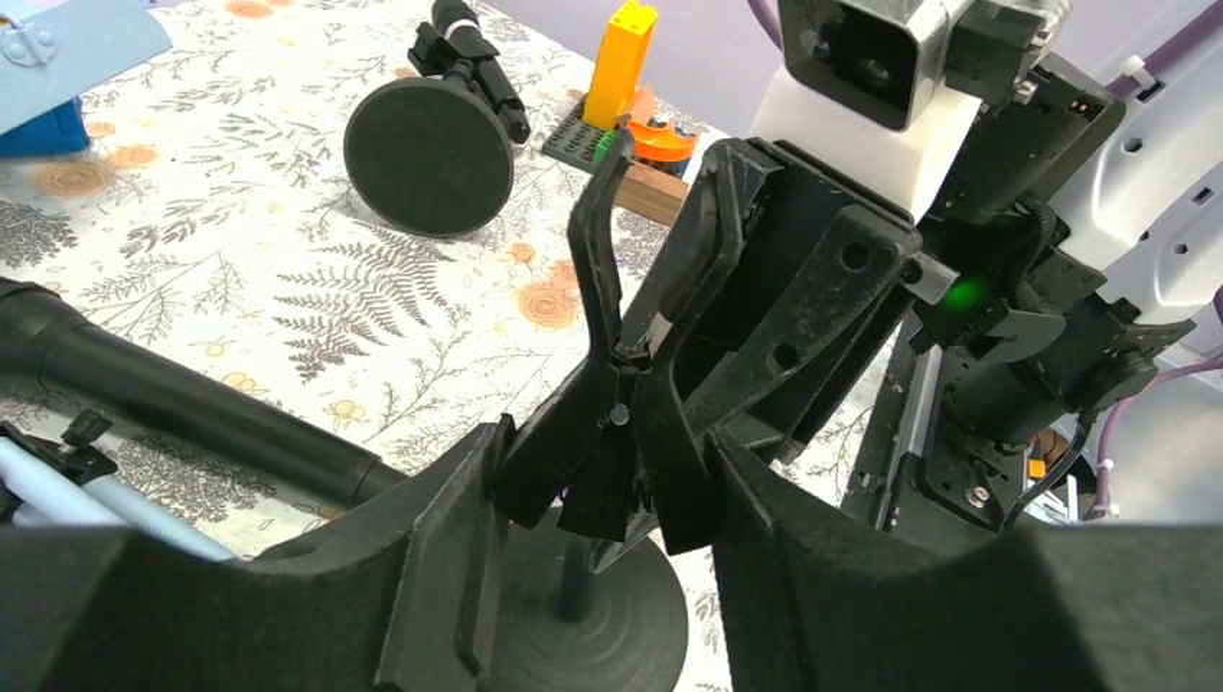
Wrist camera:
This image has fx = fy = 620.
- how wide the round-based black holder at (426,143) is? Use centimetres.
- Approximately 11.0 cm.
- depth from camera for the round-based black holder at (426,143)
Use centimetres.
- I'd say 40.2 cm.
